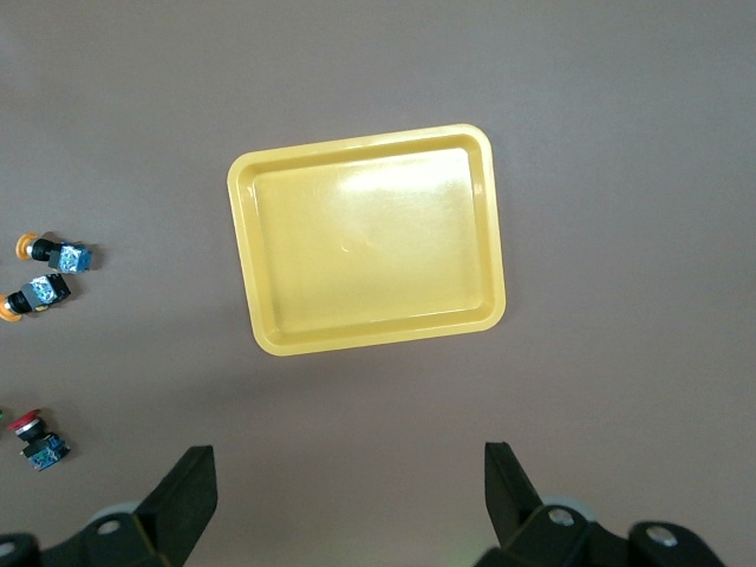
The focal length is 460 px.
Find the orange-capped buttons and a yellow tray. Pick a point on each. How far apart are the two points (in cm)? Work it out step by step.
Orange-capped buttons: at (33, 295), depth ~ 59.5 cm
Yellow tray: at (367, 253), depth ~ 61.2 cm
Gap in the image plane ~ 44.3 cm
Depth gap = 61.2 - 59.5 = 1.7 cm
Distance = sqrt(gap in the image plane**2 + depth gap**2) = sqrt(44.3**2 + 1.7**2) = 44.3 cm
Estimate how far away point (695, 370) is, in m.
0.628
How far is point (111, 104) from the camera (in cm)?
58.9
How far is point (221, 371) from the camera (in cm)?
63.7
